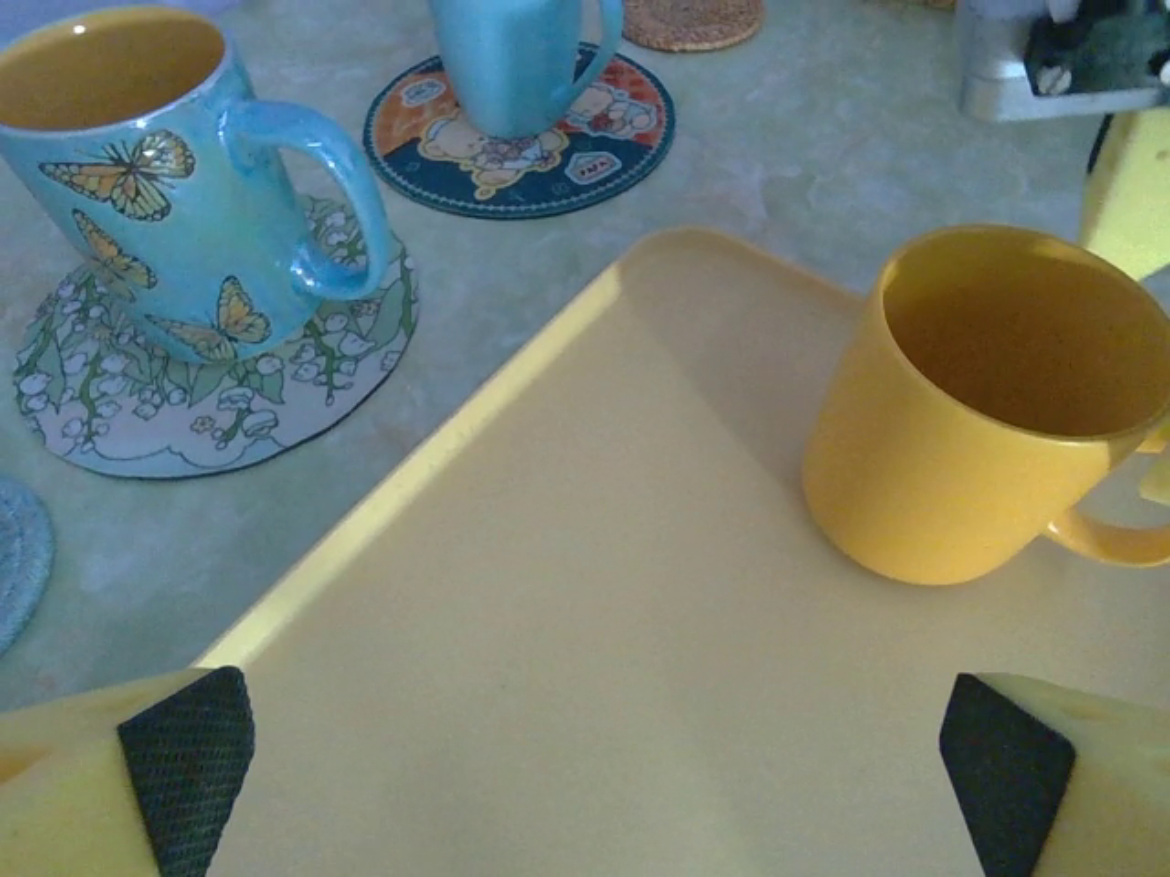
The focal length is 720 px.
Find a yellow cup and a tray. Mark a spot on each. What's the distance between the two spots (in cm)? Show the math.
Yellow cup: pixel (1000, 375), depth ≈ 23.9 cm
Tray: pixel (578, 649), depth ≈ 24.3 cm
Gap across the image ≈ 16.9 cm
Depth gap = 24.3 - 23.9 = 0.4 cm
Straight-line distance = sqrt(gap across the image^2 + depth gap^2) = sqrt(16.9^2 + 0.4^2) = 16.9 cm
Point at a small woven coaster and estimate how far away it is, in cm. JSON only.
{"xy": [668, 26], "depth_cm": 47.5}
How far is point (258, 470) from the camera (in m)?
0.29
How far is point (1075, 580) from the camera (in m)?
0.25
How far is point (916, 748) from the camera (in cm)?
22.2
